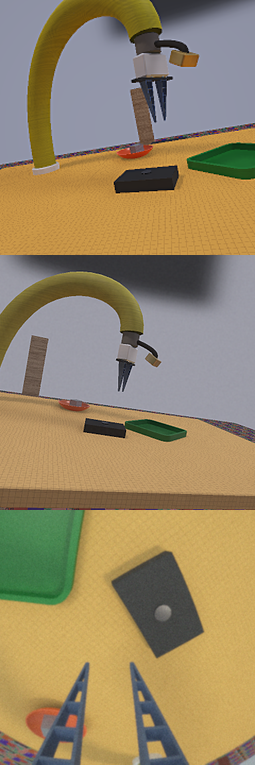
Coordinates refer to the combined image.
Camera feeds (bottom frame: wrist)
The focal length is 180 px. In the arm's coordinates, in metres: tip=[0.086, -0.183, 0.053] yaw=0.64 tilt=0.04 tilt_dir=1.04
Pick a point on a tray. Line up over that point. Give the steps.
Tray: at (15, 554)
Going straight down, the gripper lands at: (105, 605)
Error right in the picture: about -0.109 m
Error up in the picture: about 0.073 m
Picture right, in the arm's axes = (cos(yaw), sin(yaw)) = (cos(0.64), sin(0.64)) = (0.802, 0.597)
Picture up, in the arm's axes = (-sin(yaw), cos(yaw)) = (-0.597, 0.802)
Move = error right * picture right + error up * picture up = -0.109 * (0.802, 0.597) + 0.073 * (-0.597, 0.802) = (-0.131, -0.007) m
Target = tip + move = (0.086, -0.183) + (-0.131, -0.007) = (-0.045, -0.190) m
Distance to move = sqrt((-0.131)^2 + (-0.007)^2) = 0.131 m
Already lined up (within 0.02 m)? 0.131 >= 0.02, so no
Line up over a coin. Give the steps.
Coin: at (162, 612)
Going straight down, the gripper lands at: (105, 605)
Error right in the picture: about 0.065 m
Error up in the picture: about 0.000 m
Picture right, in the arm's axes = (cos(yaw), sin(yaw)) = (cos(0.64), sin(0.64)) = (0.802, 0.597)
Picture up, in the arm's axes = (-sin(yaw), cos(yaw)) = (-0.597, 0.802)
Move = error right * picture right + error up * picture up = 0.065 * (0.802, 0.597) + 0.000 * (-0.597, 0.802) = (0.052, 0.039) m
Target = tip + move = (0.086, -0.183) + (0.052, 0.039) = (0.138, -0.144) m
Distance to move = sqrt(0.052^2 + 0.039^2) = 0.065 m
Already lined up (within 0.02 m)? 0.065 >= 0.02, so no
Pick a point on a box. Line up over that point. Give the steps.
Box: at (155, 592)
Going straight down, the gripper lands at: (105, 605)
Error right in the picture: about 0.055 m
Error up in the picture: about 0.024 m
Picture right, in the arm's axes = (cos(yaw), sin(yaw)) = (cos(0.64), sin(0.64)) = (0.802, 0.597)
Picture up, in the arm's axes = (-sin(yaw), cos(yaw)) = (-0.597, 0.802)
Move = error right * picture right + error up * picture up = 0.055 * (0.802, 0.597) + 0.024 * (-0.597, 0.802) = (0.030, 0.052) m
Target = tip + move = (0.086, -0.183) + (0.030, 0.052) = (0.116, -0.131) m
Distance to move = sqrt(0.030^2 + 0.052^2) = 0.060 m
Already lined up (within 0.02 m)? 0.060 >= 0.02, so no
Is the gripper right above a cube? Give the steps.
Cube: at (46, 723)
Going straight down, the gripper lands at: (105, 605)
Error right in the picture: about -0.114 m
Error up in the picture: about -0.215 m
Picture right, in the arm's axes = (cos(yaw), sin(yaw)) = (cos(0.64), sin(0.64)) = (0.802, 0.597)
Picture up, in the arm's axes = (-sin(yaw), cos(yaw)) = (-0.597, 0.802)
Move = error right * picture right + error up * picture up = -0.114 * (0.802, 0.597) + (-0.215) * (-0.597, 0.802) = (0.037, -0.240) m
Target = tip + move = (0.086, -0.183) + (0.037, -0.240) = (0.123, -0.423) m
Distance to move = sqrt(0.037^2 + (-0.240)^2) = 0.243 m
Lined up (within 0.02 m)? 0.243 >= 0.02, so no
